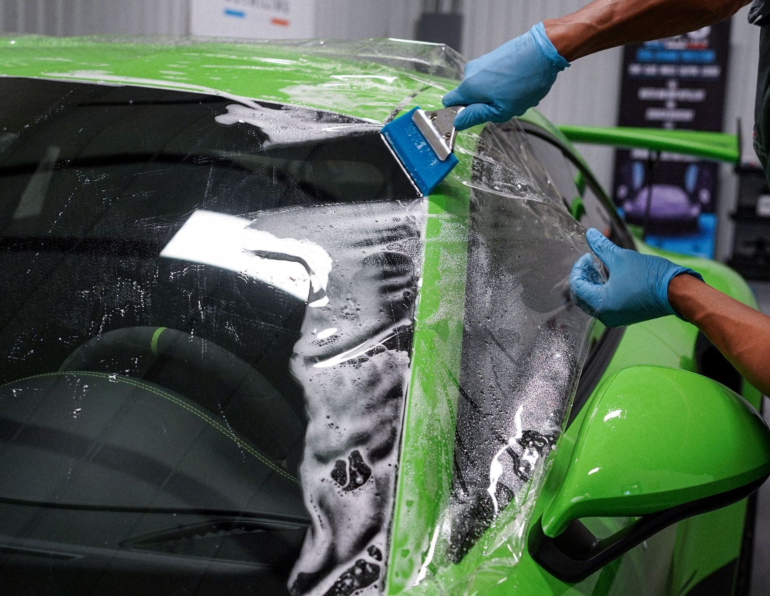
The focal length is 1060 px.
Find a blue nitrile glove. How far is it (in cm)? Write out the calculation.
Position in the image: (622, 283)
Edges: (570, 274), (702, 280)
Apparent span = √((702 − 570)² + (280 − 274)²) = 132 px
Actual span ≈ 19.3 cm
Depth = focal length × actual span / apparent span = 1060 × 19.3 / 132 = 155.0 cm
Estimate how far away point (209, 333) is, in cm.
131.6
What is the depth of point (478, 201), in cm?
145.8
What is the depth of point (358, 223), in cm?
138.1
